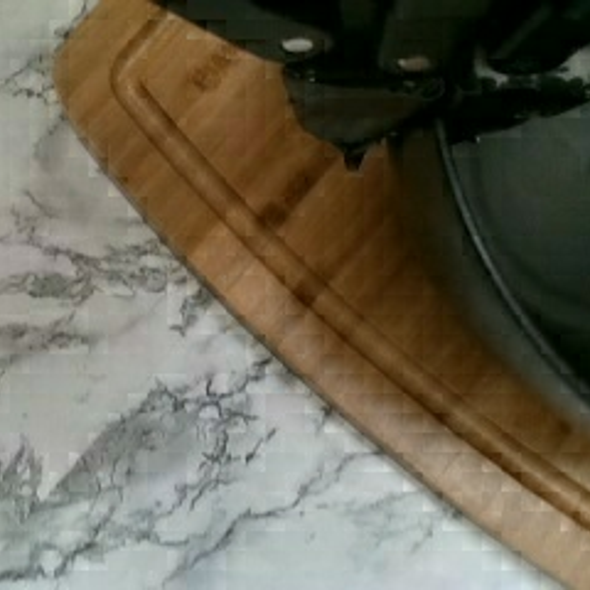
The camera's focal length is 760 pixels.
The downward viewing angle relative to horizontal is 80 deg.
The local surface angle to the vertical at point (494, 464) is 89 deg.
